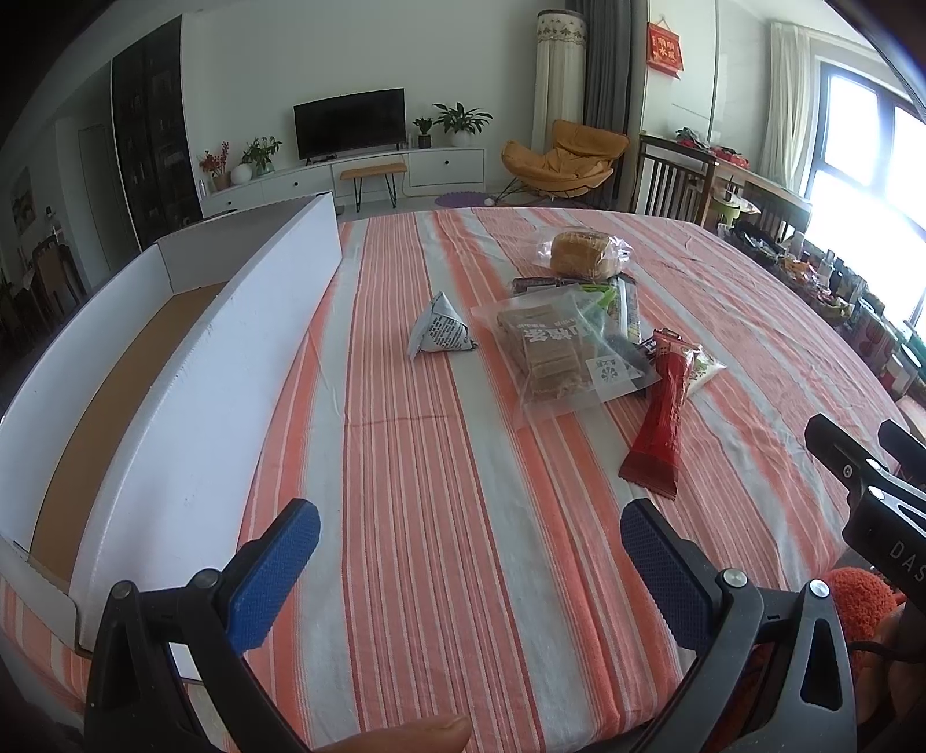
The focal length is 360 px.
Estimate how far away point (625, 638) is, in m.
0.143
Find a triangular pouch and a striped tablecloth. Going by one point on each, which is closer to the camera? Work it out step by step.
Triangular pouch: pixel (439, 332), depth ≈ 28.6 cm
Striped tablecloth: pixel (439, 521), depth ≈ 19.7 cm
Comparison: 19.7 < 28.6
Closer: striped tablecloth
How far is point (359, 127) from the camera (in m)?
2.114
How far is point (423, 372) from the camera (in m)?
0.287
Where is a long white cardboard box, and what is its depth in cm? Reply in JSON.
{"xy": [191, 369], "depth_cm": 14.5}
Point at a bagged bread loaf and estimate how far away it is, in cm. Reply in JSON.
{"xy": [580, 252], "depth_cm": 36.5}
